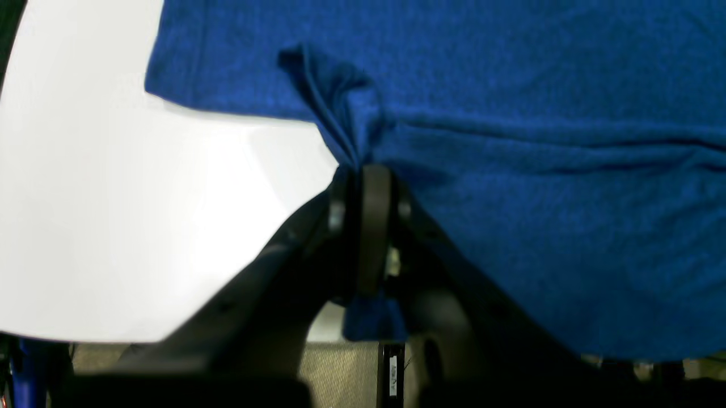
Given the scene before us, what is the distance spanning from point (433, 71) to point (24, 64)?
0.667 ft

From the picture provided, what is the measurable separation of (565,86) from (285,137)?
0.529 feet

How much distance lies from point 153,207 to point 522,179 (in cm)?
18.2

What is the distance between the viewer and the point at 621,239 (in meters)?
0.160

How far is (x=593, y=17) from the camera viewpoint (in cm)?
18.2

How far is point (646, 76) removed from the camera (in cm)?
18.3

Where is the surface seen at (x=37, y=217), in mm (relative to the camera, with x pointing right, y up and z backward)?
(-155, -5, -141)

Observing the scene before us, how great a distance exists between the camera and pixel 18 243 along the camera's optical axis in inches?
5.49

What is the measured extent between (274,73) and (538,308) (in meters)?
0.176

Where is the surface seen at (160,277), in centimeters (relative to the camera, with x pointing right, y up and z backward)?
(-10.0, -3.3, -14.6)

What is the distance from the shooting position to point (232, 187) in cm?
15.2

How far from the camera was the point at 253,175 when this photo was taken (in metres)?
0.154

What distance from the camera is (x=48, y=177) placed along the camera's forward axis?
0.469 feet

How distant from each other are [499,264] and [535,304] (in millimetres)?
27

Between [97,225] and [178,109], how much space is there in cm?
6.7

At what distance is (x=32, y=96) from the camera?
5.69 inches

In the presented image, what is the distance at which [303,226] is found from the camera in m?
0.087

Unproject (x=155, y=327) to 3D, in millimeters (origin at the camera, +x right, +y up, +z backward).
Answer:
(-101, -57, -144)
